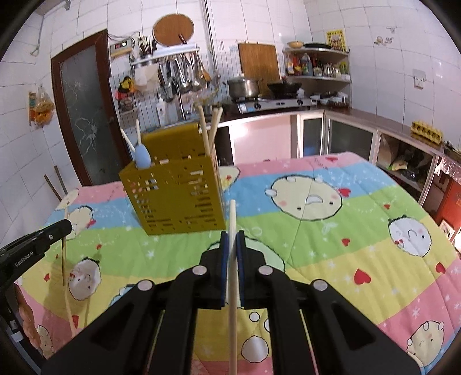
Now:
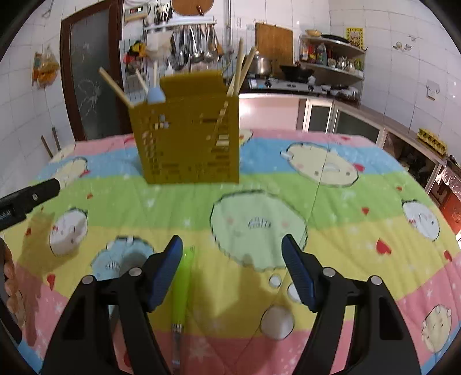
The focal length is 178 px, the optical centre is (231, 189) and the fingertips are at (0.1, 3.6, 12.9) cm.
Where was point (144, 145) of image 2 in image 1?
[138, 204]
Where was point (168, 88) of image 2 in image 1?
[152, 148]
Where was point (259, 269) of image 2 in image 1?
[241, 308]
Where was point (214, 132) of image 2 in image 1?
[195, 190]
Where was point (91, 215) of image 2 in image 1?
[102, 264]
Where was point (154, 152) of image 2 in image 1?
[147, 209]
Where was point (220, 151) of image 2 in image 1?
[203, 206]
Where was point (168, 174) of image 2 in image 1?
[163, 227]
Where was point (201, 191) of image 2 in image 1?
[192, 241]
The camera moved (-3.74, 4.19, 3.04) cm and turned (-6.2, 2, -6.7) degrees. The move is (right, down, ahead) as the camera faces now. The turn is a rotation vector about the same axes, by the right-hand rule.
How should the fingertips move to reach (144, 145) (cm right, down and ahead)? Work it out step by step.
Match in image 1: (138, 204)
Lens distortion: too large to triangulate
Estimated depth ≈ 23.1 cm
Right of the camera ≈ -12.6 cm
Down from the camera ≈ -6.3 cm
Offset = (right, down, depth) − fingertips = (-12.6, -6.3, 23.1) − (0.1, 3.6, 12.9) = (-12.7, -9.9, 10.2) cm
Between the fingers? no
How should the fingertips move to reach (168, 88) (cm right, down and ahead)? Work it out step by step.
Match in image 1: (152, 148)
Lens distortion: too large to triangulate
Estimated depth ≈ 24.7 cm
Right of the camera ≈ -10.5 cm
Down from the camera ≈ -16.6 cm
Offset = (right, down, depth) − fingertips = (-10.5, -16.6, 24.7) − (0.1, 3.6, 12.9) = (-10.6, -20.2, 11.8) cm
Between the fingers? no
